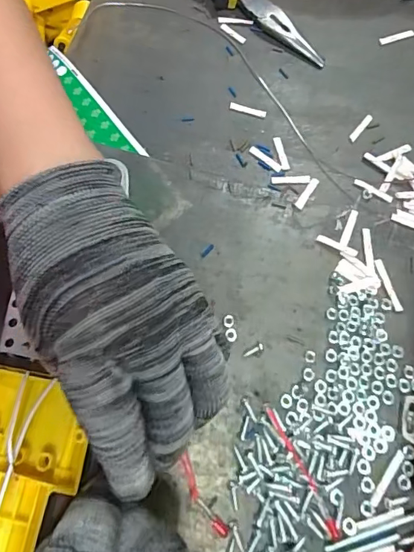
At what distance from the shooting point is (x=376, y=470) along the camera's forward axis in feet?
0.98

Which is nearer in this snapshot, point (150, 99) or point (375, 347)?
point (375, 347)

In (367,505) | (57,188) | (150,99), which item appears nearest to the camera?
(57,188)

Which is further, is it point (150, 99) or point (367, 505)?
point (150, 99)

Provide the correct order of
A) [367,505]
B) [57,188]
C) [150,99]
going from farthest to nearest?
[150,99], [367,505], [57,188]

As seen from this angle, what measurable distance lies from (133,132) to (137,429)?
8.40 inches

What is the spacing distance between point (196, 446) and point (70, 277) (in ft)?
0.49

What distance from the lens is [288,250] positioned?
1.056 ft

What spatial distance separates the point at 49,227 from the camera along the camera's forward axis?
20.4cm

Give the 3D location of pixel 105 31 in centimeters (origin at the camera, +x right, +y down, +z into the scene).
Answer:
(-8.9, -21.2, 34.9)

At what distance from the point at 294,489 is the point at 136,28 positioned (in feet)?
1.12

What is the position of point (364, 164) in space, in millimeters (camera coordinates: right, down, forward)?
(117, -87, 334)

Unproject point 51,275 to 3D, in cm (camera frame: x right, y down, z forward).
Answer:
(-6.4, -0.4, 19.2)

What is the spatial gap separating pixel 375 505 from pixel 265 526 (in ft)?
0.20

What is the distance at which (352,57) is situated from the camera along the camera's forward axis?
35.3 cm

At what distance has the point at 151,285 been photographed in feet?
0.62

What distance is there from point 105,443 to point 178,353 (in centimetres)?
4.1

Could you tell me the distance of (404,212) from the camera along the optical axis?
328 mm

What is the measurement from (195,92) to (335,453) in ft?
0.84

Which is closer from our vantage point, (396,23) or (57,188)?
(57,188)

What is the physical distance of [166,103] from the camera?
340mm

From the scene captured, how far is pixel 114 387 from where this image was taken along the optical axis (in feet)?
0.62

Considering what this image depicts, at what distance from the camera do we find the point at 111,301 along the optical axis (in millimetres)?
182
